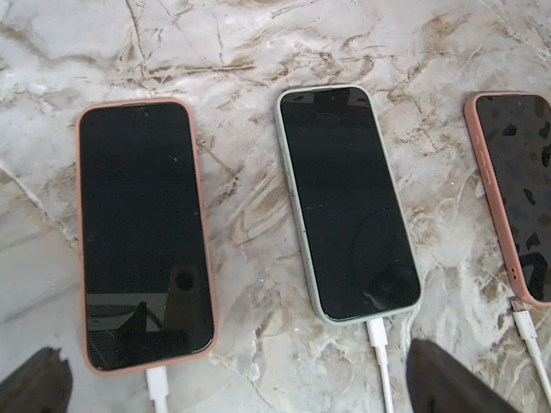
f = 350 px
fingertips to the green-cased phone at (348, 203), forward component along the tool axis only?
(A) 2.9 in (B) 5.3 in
B
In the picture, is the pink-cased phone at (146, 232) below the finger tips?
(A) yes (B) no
B
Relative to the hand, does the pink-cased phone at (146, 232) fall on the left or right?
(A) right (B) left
B
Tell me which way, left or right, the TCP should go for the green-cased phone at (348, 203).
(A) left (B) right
B
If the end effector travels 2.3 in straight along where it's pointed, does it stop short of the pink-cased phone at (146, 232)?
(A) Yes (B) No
A
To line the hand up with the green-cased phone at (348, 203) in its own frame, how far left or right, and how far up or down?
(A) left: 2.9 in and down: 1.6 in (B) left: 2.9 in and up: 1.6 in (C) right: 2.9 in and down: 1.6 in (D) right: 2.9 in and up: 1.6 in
C
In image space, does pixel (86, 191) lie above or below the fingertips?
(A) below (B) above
B
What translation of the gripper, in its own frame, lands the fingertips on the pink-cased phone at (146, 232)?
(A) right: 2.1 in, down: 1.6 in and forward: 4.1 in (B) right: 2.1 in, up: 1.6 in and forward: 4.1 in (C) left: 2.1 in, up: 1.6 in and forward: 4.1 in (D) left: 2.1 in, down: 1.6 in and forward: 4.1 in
D
